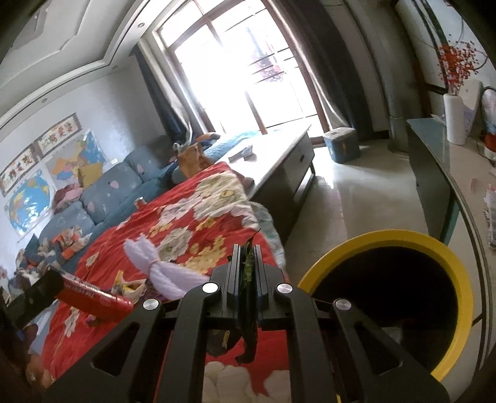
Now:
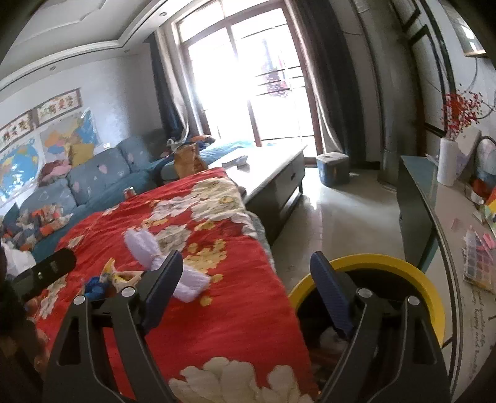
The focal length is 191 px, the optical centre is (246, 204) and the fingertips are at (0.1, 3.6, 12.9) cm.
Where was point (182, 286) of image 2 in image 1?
[177, 290]
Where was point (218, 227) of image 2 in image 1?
[218, 223]
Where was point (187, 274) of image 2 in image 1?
[183, 277]
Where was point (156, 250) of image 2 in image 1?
[154, 256]
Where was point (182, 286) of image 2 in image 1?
[178, 291]
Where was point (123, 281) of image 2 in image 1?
[130, 291]
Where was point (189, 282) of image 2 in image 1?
[186, 285]
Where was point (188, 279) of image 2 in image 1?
[186, 282]
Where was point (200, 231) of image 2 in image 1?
[201, 230]
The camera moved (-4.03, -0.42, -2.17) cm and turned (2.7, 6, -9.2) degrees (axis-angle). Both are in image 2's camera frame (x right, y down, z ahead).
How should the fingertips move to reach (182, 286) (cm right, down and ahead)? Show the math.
Same point in image 1: (177, 290)
Lens distortion: too large to triangulate
Depth ≈ 20.6 cm
Right of the camera ≈ -7.8 cm
Down from the camera ≈ 9.9 cm
From the fingertips = (right, down, depth) - fingertips = (-7.8, 9.9, 20.6) - (0.1, 3.6, 12.9) = (-7.9, 6.3, 7.7) cm
Would closing now pinch that exact spot? no
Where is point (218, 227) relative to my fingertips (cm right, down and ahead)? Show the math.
Same point in image 1: (218, 223)
Lens distortion: small
Corrected for the turn = (218, 223) rotated by (-2.7, -6, 9.2) degrees = (194, 226)
Shift in x = 194 - 218 = -24 px
Pixels from centre = 194 - 246 = -52 px
Depth = (focal length × move right - pixels from centre × move ahead) / shift = (191 × (-4.03) - (-52) × (-2.17)) / (-24) = (-769.73 - 112.84) / (-24) = -882.57 / (-24) = 36.8 cm
Right of the camera = (x - centre x) × depth / focal length = (218 - 246) × 36.8 / 191 = -5.4 cm
Down from the camera = (y - centre y) × depth / focal length = (227 - 204) × 36.8 / 191 = 4.4 cm
From the fingertips = (right, down, depth) - fingertips = (-5.4, 4.4, 36.8) - (0.1, 3.6, 12.9) = (-5.5, 0.8, 23.9) cm
Would closing now pinch that exact spot? no
